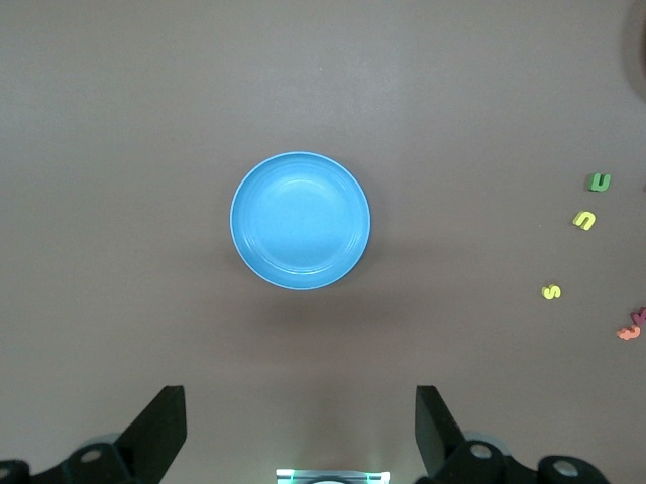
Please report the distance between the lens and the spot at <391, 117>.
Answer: 53.7 cm
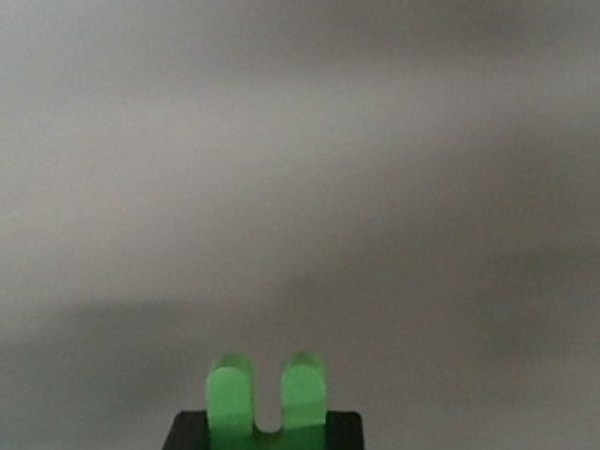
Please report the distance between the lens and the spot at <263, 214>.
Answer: 19.6 cm
